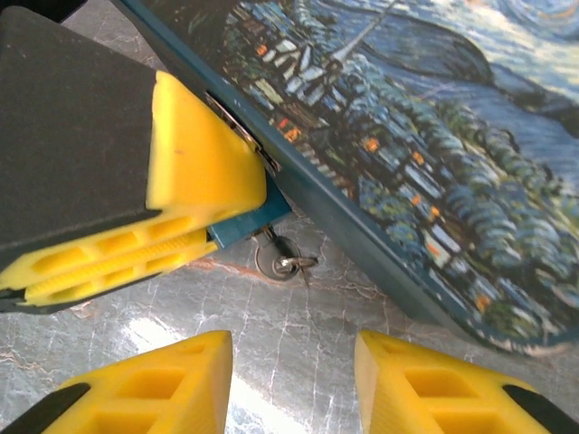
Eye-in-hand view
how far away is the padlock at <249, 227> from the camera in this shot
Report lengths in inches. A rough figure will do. approximately 4 in
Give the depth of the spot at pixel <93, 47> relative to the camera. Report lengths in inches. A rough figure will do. approximately 3 in
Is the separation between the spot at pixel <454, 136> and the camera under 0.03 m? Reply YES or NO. NO
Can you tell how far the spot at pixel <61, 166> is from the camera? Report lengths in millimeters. approximately 67 mm
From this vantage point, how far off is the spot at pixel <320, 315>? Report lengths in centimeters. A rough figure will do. approximately 15 cm
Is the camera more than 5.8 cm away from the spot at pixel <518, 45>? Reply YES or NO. YES
